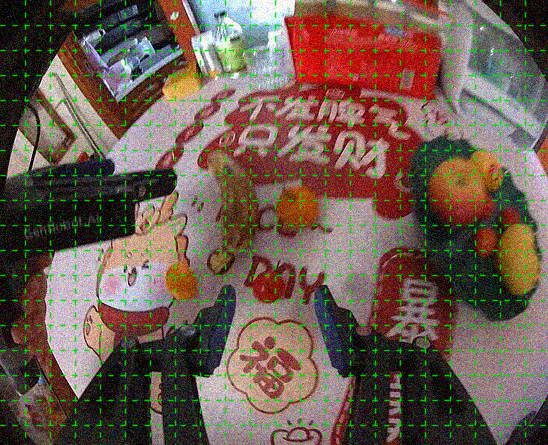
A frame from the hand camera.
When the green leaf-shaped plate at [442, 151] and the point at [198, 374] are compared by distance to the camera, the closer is the point at [198, 374].
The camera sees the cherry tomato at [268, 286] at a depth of 16.3 cm.
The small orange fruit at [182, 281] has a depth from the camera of 17.5 cm.
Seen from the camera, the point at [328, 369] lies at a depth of 14.3 cm.
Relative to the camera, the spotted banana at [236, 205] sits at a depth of 18.9 cm.
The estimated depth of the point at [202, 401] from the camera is 14.4 cm.
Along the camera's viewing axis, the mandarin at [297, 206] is 17.8 cm out.
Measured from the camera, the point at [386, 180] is 20.8 cm away.
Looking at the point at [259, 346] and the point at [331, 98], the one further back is the point at [331, 98].
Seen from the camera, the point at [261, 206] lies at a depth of 22.2 cm.
